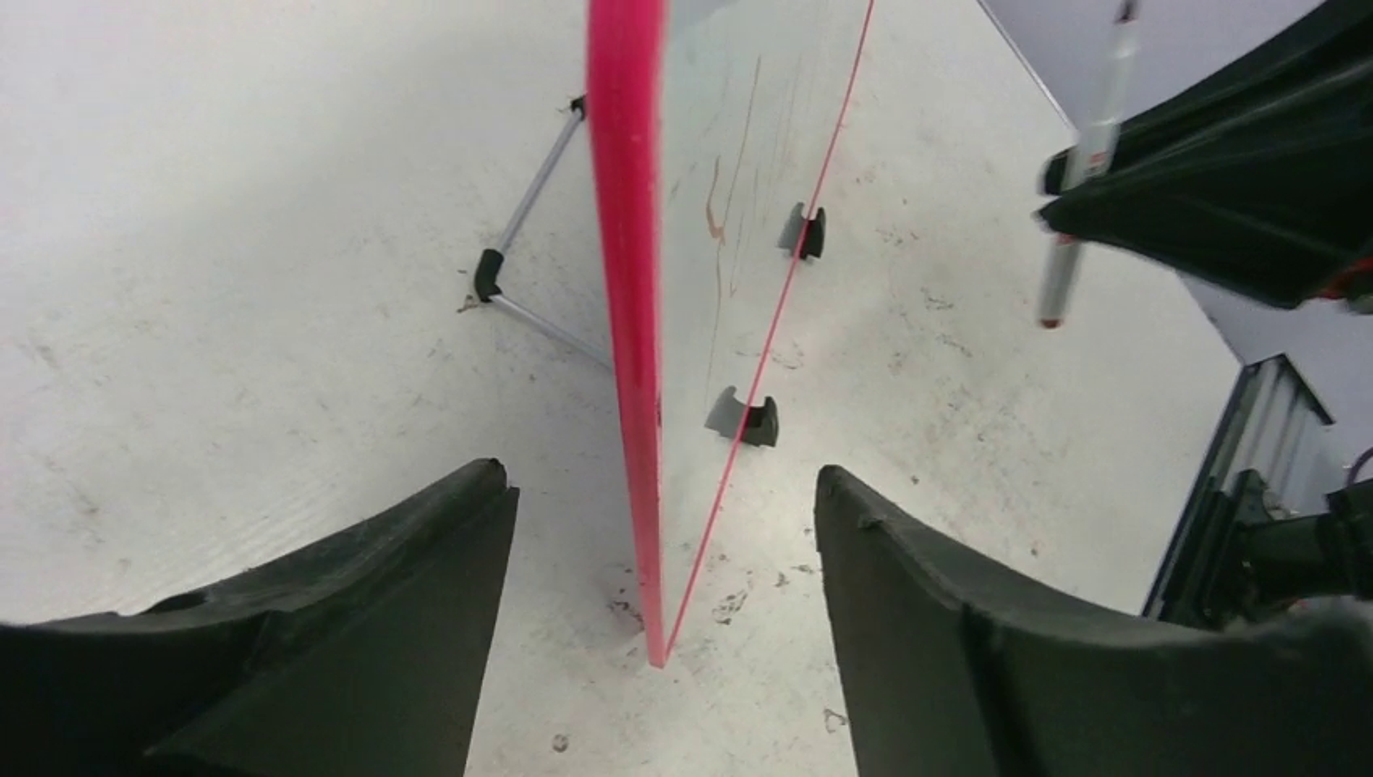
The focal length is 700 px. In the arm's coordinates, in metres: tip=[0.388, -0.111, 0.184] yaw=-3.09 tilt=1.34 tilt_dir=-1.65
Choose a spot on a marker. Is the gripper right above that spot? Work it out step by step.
Marker: at (1088, 157)
Going straight down, the gripper lands at: (474, 586)
Error right in the picture ≈ 0.133 m
Error up in the picture ≈ 0.116 m
Picture right, in the arm's axes = (cos(yaw), sin(yaw)) = (cos(-3.09), sin(-3.09)) = (-0.999, -0.052)
Picture up, in the arm's axes = (-sin(yaw), cos(yaw)) = (0.052, -0.999)
Move = error right × picture right + error up × picture up = 0.133 × (-0.999, -0.052) + 0.116 × (0.052, -0.999) = (-0.127, -0.123) m
Goal = tip + move = (0.388, -0.111) + (-0.127, -0.123) = (0.261, -0.234) m
Length of the move = √((-0.127)² + (-0.123)²) = 0.177 m
Lined up (within 0.02 m)? 0.177 ≥ 0.02, so no
